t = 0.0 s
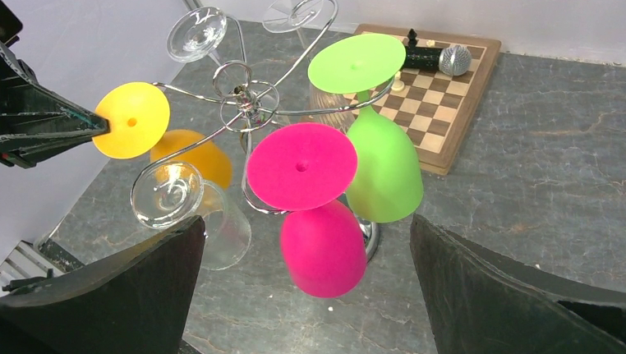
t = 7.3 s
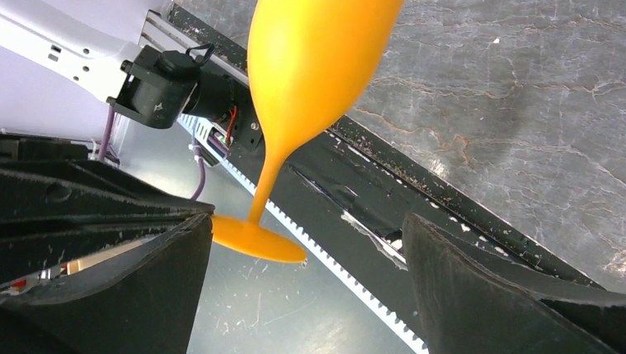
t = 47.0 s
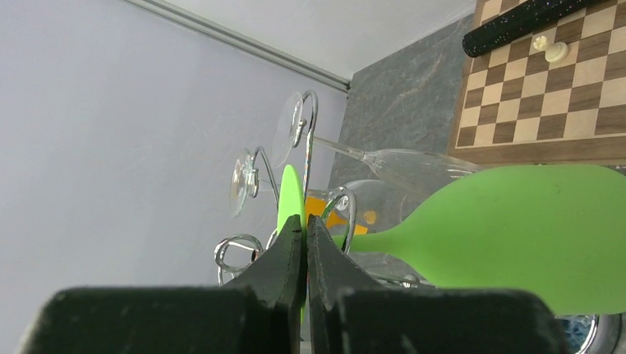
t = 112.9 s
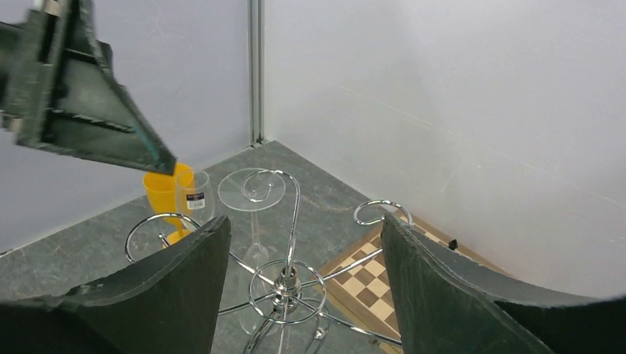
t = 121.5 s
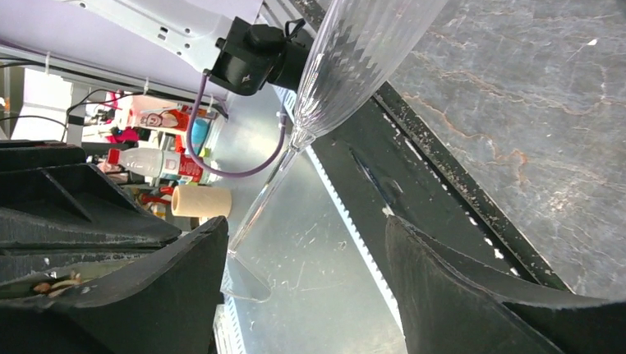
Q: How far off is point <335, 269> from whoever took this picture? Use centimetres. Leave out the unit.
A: 43.5
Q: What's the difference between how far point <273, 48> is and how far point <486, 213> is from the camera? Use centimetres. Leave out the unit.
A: 15.9
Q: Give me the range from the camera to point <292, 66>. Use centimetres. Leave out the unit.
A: 48.3
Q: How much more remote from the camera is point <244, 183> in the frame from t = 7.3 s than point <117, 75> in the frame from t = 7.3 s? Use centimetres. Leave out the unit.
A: 10.9
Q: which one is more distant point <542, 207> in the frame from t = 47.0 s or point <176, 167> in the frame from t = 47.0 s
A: point <176, 167> in the frame from t = 47.0 s
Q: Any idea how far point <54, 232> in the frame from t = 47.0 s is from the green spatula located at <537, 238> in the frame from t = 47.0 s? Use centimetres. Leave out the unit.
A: 88.5
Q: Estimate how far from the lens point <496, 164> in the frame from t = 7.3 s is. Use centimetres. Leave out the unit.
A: 30.1
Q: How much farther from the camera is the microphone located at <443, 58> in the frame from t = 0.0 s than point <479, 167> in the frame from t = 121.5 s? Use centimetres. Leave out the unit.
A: 30.6
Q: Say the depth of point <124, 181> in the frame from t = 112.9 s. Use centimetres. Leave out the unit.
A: 83.3
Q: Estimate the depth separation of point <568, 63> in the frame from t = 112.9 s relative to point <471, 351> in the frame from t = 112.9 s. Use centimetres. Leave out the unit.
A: 44.3
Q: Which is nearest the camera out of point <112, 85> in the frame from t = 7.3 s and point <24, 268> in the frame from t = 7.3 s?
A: point <24, 268> in the frame from t = 7.3 s
